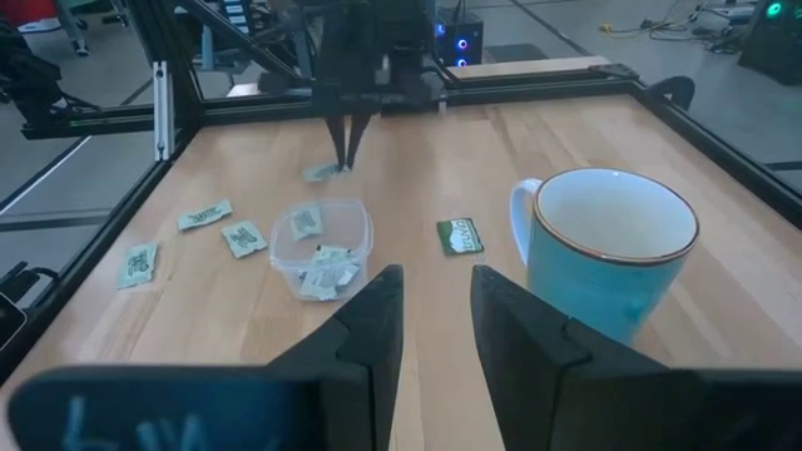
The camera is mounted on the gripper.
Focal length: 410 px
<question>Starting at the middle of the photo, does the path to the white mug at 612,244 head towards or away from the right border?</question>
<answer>towards</answer>
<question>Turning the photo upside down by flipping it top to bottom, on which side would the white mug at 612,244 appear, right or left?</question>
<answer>right</answer>
